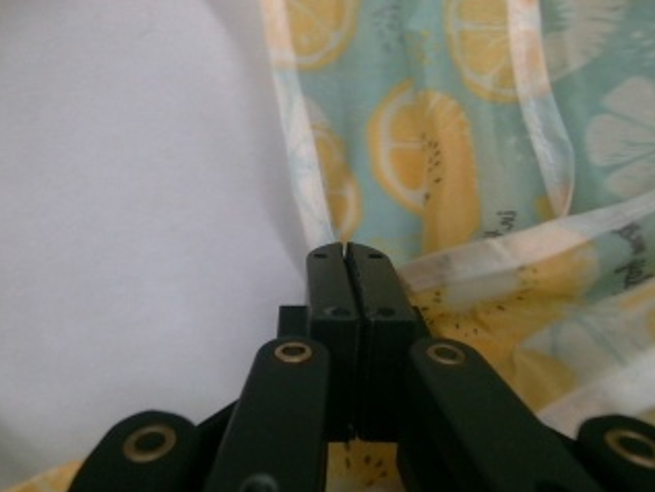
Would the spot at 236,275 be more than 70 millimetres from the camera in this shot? Yes
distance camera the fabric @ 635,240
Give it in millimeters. About 96 millimetres
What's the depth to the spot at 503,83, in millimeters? About 114 millimetres
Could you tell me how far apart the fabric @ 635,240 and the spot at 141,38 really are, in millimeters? About 143 millimetres
